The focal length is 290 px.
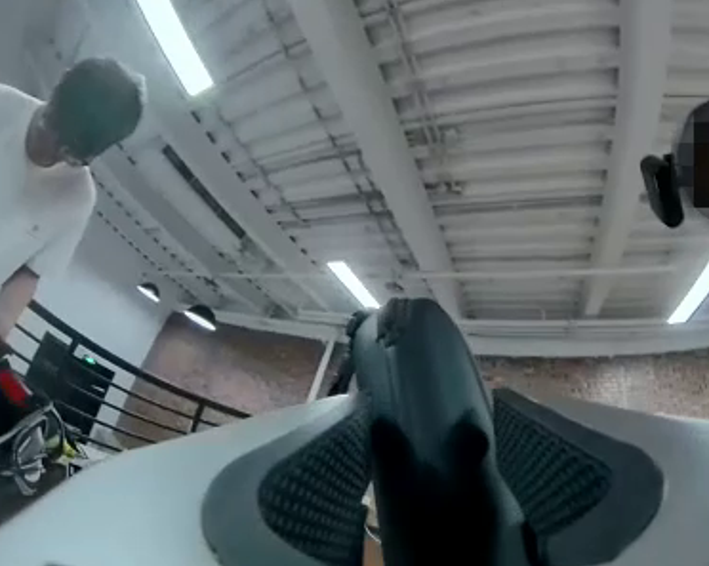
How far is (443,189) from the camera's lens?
220.0 cm

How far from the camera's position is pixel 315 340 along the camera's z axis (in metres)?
4.84

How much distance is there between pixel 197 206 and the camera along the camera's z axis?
10.203 feet

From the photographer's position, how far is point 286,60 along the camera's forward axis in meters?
1.70

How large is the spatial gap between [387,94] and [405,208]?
82.5 cm

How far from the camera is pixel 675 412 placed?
187.4 centimetres

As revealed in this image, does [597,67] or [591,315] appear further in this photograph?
[591,315]

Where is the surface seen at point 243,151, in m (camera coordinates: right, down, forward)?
(-1.134, -1.235, 2.656)

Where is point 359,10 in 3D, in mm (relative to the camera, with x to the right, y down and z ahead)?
(-70, -1581, 1274)

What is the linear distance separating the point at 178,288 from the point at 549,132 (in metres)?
6.84

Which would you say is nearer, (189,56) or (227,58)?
(189,56)

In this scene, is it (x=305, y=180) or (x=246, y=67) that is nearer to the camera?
(x=246, y=67)

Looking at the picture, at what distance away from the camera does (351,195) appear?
104.20 inches

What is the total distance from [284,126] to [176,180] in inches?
56.97

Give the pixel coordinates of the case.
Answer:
(446, 525)

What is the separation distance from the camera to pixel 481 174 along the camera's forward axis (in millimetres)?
1955

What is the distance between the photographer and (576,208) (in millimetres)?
1835

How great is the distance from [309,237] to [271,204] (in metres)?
0.59
